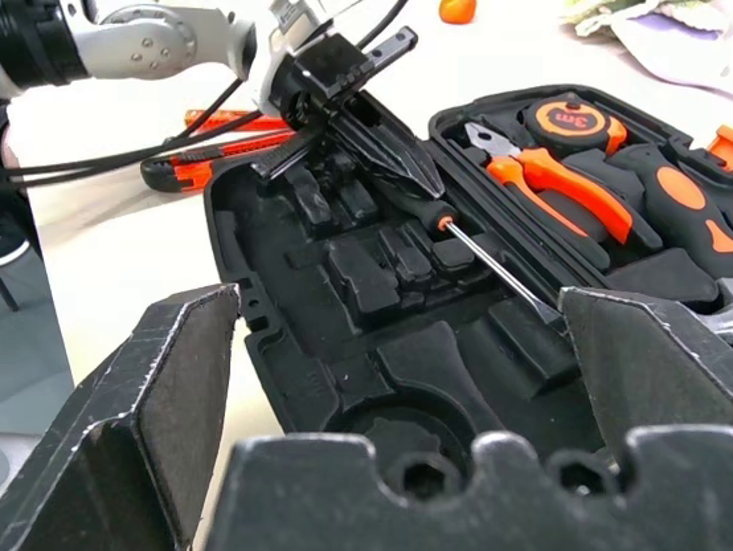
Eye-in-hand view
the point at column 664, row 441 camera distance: 0.053 m
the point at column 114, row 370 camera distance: 0.065 m
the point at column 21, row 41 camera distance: 0.261 m
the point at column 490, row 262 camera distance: 0.255 m
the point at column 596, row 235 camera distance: 0.266 m
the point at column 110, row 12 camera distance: 0.269 m
